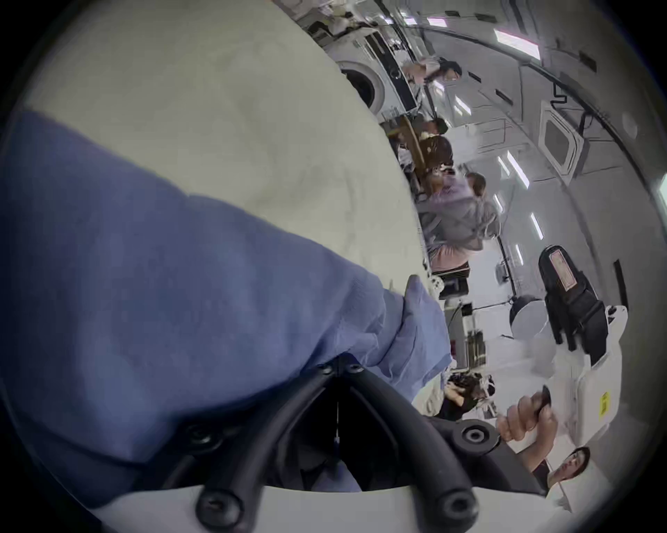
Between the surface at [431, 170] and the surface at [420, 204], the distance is 0.36 metres.
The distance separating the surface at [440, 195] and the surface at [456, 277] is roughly 5.36 metres.
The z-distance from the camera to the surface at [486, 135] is 4.02 metres.
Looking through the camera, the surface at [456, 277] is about 5.65 metres away.
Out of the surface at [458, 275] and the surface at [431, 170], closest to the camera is the surface at [431, 170].
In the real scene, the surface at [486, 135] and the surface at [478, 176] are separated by 5.57 metres, point to point.
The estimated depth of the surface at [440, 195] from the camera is 1.39 metres.
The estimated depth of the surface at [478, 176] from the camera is 1.30 metres.
